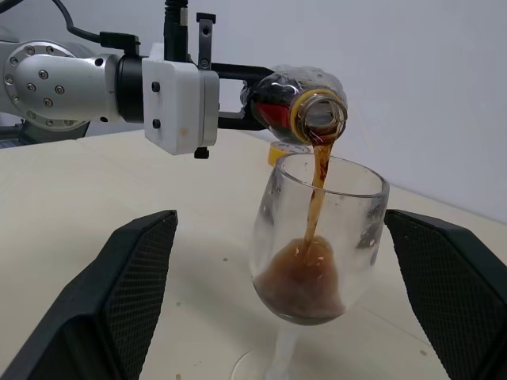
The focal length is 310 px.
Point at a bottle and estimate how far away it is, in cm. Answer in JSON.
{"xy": [298, 102], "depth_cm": 16.6}
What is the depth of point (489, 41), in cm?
47.6
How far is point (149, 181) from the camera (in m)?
0.502
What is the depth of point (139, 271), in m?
0.071
